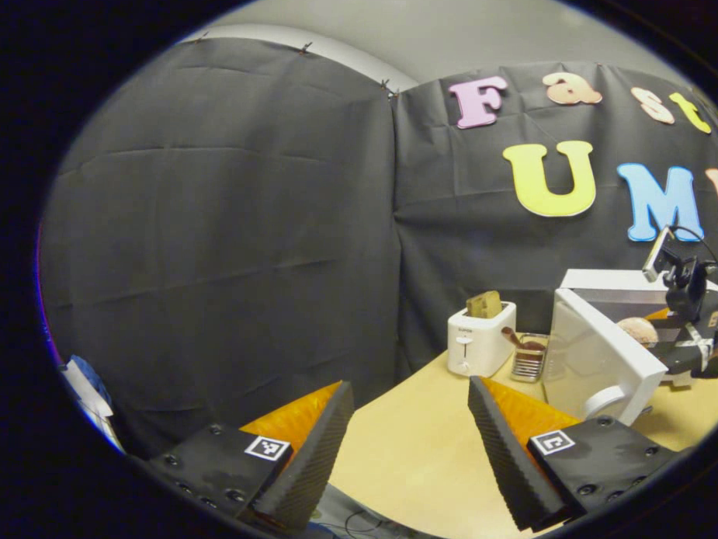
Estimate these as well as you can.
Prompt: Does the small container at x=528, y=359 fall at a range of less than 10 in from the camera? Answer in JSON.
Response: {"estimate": false}

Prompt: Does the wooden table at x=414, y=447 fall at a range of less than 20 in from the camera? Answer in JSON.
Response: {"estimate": true}

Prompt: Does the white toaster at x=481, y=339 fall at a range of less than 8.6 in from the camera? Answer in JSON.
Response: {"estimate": false}

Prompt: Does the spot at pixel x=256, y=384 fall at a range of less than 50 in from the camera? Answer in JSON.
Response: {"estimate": true}

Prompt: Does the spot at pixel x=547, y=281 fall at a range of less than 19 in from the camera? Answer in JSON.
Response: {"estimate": false}

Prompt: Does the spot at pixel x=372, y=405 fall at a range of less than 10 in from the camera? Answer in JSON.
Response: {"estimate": false}

